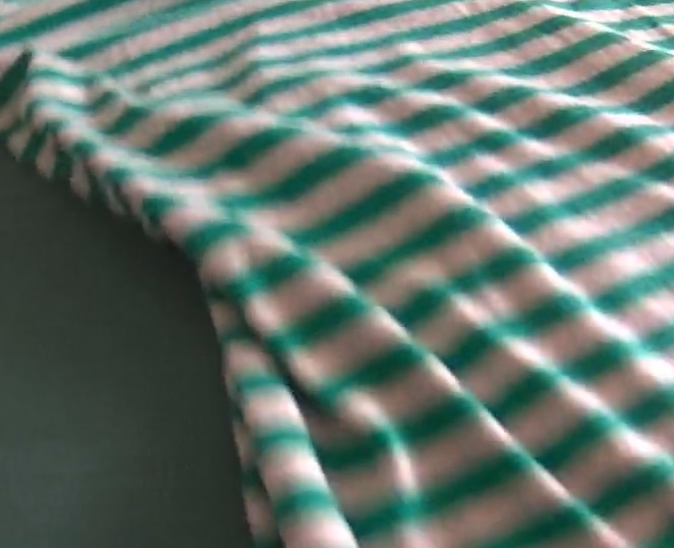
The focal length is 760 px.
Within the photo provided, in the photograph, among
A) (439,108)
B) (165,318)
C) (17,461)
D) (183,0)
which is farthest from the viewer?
(183,0)

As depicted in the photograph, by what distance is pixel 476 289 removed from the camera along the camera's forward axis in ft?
0.722

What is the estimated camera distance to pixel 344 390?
0.639 ft

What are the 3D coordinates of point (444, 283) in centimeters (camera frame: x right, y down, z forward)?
(3.1, 0.2, 22.2)

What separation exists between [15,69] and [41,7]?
0.057 meters

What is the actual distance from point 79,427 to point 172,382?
28 millimetres

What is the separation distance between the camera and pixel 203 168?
0.248 metres

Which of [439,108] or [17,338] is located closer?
[17,338]

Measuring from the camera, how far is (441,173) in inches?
9.48

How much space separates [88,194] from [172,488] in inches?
4.45

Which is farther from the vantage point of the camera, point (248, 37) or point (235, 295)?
point (248, 37)

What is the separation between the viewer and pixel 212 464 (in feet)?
0.599

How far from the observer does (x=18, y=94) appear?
10.85 inches

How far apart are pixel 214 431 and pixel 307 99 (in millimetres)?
139

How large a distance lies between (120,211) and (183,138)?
3.4 centimetres

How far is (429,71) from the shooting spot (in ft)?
0.977

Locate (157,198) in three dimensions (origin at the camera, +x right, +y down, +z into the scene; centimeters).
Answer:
(-5.5, -2.4, 23.0)

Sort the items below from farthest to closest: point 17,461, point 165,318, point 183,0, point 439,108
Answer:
point 183,0 → point 439,108 → point 165,318 → point 17,461

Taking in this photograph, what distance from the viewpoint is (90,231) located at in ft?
0.770

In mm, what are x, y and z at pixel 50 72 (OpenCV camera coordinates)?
(-108, -82, 273)

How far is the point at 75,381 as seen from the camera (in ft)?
0.645

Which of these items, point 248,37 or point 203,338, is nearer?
point 203,338

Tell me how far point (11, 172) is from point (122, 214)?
5.2 cm
